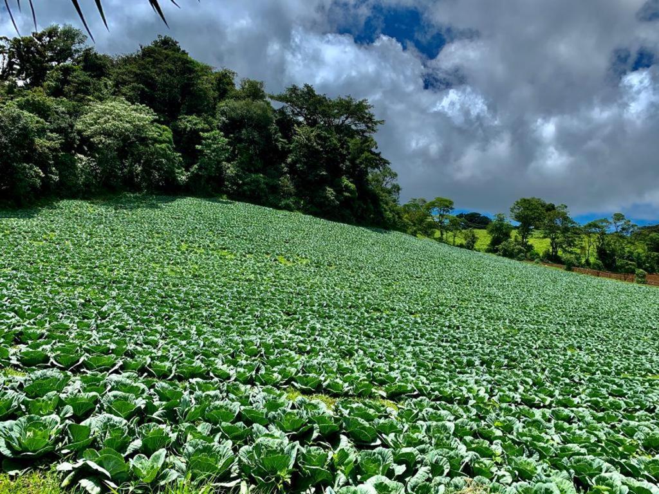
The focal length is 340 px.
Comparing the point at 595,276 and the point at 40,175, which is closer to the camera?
the point at 40,175

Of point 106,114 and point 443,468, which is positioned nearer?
point 443,468

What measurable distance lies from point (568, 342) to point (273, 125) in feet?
136

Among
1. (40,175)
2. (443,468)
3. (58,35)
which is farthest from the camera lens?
(58,35)

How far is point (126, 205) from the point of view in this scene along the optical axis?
26844mm

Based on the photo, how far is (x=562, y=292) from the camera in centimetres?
2367

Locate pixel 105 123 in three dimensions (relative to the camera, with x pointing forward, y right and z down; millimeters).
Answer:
(28500, -18555, -10279)

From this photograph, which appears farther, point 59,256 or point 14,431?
point 59,256

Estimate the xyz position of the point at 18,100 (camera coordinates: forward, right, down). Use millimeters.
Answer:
(25688, -23269, -10997)

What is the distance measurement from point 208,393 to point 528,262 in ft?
191

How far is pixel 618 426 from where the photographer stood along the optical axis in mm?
5715

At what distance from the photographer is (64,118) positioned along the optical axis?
29094 mm

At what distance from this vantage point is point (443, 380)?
6.96 m

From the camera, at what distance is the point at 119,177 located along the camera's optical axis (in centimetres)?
3100

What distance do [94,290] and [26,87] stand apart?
41.3 m

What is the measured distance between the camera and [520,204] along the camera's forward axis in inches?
2670

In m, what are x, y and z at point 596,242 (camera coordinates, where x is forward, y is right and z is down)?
(62.78, 48.87, -0.88)

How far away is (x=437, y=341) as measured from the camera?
10.1 meters

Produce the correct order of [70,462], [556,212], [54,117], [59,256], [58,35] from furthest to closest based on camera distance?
[556,212]
[58,35]
[54,117]
[59,256]
[70,462]

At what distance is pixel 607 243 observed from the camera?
61031 millimetres

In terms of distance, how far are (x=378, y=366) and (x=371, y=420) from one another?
282 centimetres

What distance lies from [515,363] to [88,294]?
11.9 meters

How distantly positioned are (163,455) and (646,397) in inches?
368
